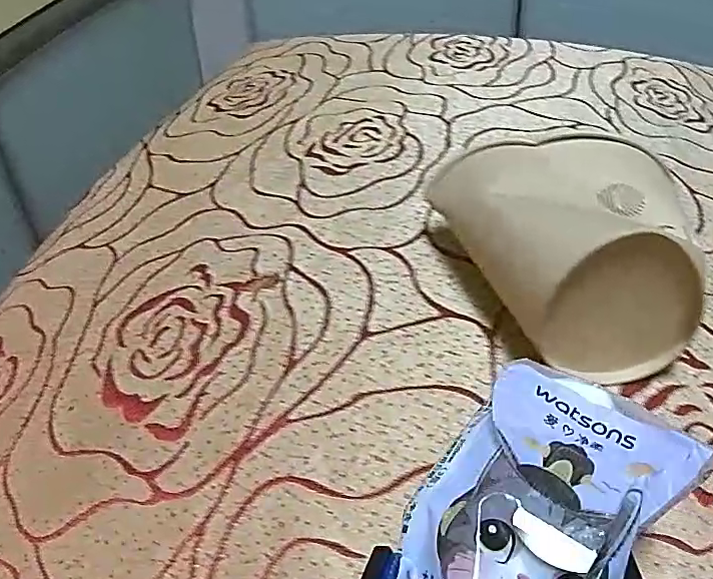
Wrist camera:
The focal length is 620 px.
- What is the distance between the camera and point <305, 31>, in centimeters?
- 80.3cm
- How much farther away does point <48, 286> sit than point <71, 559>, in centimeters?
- 10.2cm
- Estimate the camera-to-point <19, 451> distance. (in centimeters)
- 18.4cm
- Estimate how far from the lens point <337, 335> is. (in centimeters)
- 20.3cm
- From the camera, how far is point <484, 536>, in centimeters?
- 10.0cm
